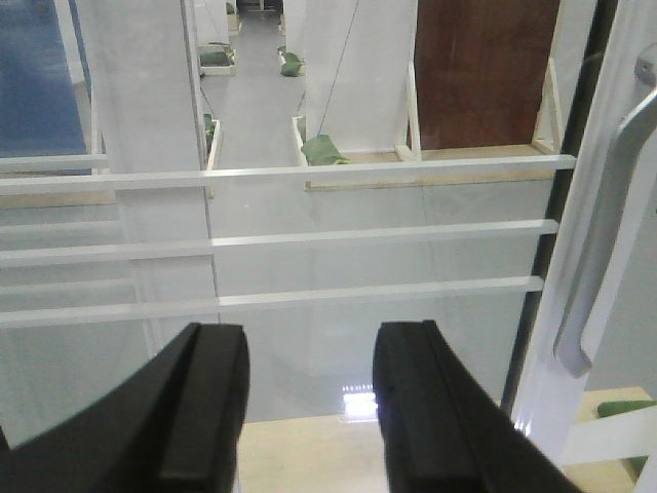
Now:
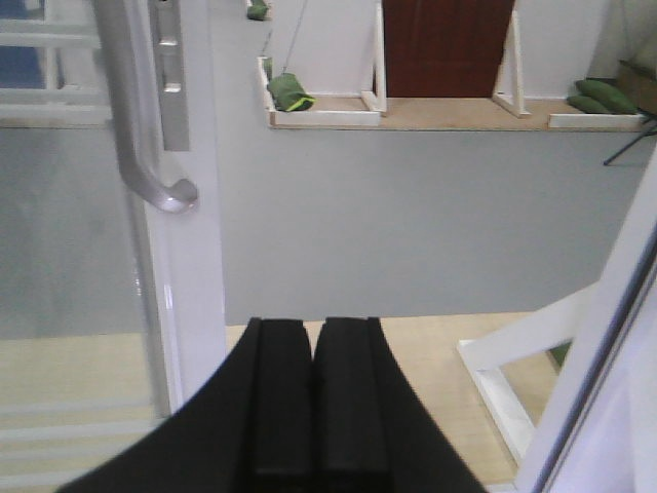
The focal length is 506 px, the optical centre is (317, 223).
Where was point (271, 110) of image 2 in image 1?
[306, 172]
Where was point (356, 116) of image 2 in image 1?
[392, 173]
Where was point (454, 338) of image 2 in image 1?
hidden
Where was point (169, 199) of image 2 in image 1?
hidden
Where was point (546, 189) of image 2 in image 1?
hidden
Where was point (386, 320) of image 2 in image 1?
hidden
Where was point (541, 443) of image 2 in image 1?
out of view
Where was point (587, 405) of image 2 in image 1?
out of view
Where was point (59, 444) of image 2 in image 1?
out of view
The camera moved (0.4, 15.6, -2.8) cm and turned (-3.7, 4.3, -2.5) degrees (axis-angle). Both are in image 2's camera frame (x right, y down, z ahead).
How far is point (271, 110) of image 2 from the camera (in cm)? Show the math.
Match in image 1: (306, 172)
Lens distortion: small
With the camera's turn undone = (306, 172) rotated by (3.7, -4.3, 2.5) degrees = (271, 137)
Parallax in y = 137 - 110 = 27 px
Pixels from centre = 137 - 223 = -86 px
Depth = (focal length * move down - pixels from centre * move ahead) / parallax = (506 * 15.6 - (-86) * (-2.8)) / 27 = (7893.6 - 240.8) / 27 = 7652.8 / 27 = 283.4 cm
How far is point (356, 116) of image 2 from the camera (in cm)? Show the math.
Match in image 1: (392, 173)
Lens distortion: small
With the camera's turn undone = (392, 173) rotated by (3.7, -4.3, 2.5) degrees = (357, 143)
Parallax in y = 143 - 116 = 27 px
Pixels from centre = 143 - 223 = -80 px
Depth = (focal length * move down - pixels from centre * move ahead) / parallax = (506 * 15.6 - (-80) * (-2.8)) / 27 = (7893.6 - 224) / 27 = 7669.6 / 27 = 284.1 cm
